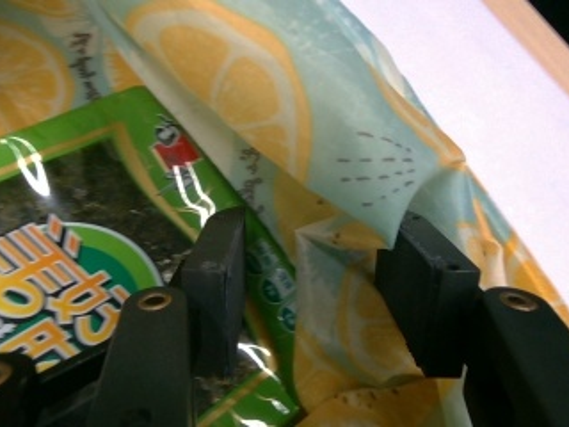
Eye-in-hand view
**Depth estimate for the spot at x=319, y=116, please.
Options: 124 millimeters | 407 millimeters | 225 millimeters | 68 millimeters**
68 millimeters

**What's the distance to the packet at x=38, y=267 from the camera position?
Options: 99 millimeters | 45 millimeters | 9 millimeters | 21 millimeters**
99 millimeters

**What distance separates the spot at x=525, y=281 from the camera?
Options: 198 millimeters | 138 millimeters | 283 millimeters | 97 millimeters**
97 millimeters

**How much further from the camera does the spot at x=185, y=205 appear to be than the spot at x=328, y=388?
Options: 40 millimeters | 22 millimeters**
22 millimeters

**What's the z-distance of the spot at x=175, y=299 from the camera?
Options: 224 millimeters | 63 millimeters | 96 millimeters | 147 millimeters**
63 millimeters

